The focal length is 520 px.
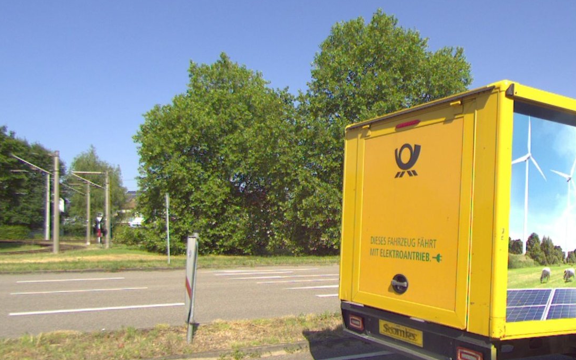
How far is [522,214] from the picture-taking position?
3.10 metres

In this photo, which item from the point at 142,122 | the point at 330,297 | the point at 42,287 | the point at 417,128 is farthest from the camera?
the point at 142,122

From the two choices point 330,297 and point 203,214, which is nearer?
point 330,297

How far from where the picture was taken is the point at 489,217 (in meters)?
2.98

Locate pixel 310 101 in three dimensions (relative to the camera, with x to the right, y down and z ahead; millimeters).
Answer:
(130, -408, 2861)

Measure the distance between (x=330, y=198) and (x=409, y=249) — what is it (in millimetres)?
519

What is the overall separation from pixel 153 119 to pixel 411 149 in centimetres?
4505

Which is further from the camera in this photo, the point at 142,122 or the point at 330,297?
the point at 142,122

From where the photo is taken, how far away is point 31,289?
12.7 m

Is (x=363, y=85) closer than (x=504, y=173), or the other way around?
(x=363, y=85)

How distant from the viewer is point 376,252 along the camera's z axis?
8.54 ft

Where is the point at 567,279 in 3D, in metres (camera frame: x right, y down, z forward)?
(1.80, 0.61, 3.19)

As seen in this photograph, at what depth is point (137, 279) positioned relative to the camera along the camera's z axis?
15059 millimetres

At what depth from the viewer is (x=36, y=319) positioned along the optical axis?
822 centimetres

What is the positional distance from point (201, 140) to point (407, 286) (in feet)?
136

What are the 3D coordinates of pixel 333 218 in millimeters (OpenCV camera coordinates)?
(229, 181, 2576)

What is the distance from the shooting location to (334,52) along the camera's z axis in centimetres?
261

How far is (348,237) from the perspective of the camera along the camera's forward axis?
2.49m

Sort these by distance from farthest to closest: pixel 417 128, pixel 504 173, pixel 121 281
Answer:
pixel 121 281 → pixel 504 173 → pixel 417 128

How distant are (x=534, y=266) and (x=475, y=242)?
0.51 m

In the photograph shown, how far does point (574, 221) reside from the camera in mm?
3268

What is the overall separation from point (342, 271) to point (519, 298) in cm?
133

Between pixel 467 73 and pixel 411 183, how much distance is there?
2.13 ft
